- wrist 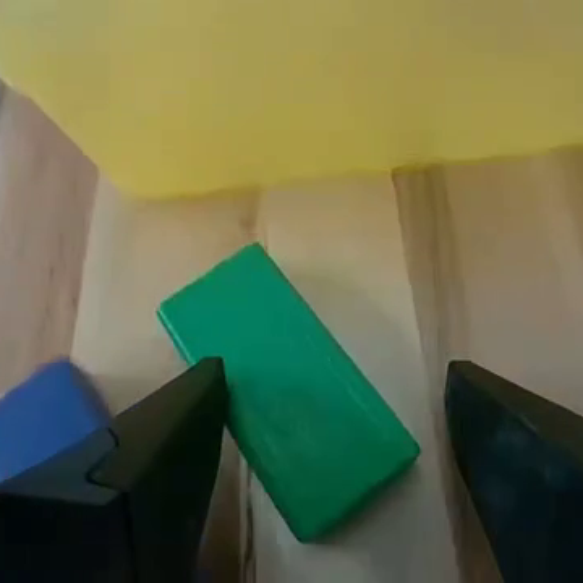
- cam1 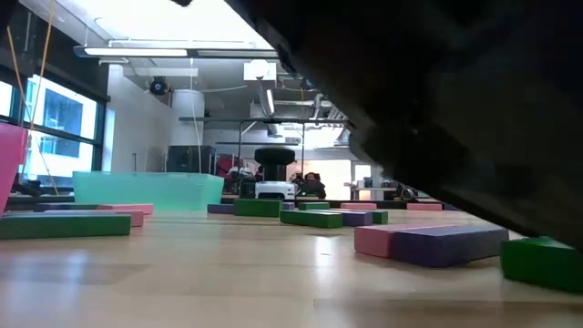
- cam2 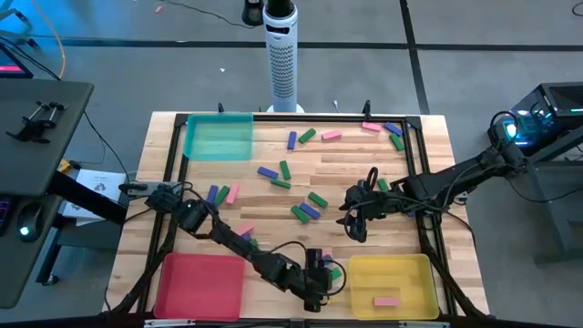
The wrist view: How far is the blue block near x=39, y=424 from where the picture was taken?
107 millimetres.
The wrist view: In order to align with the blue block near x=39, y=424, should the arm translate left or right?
Left.
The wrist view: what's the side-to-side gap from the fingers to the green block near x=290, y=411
11 millimetres left.
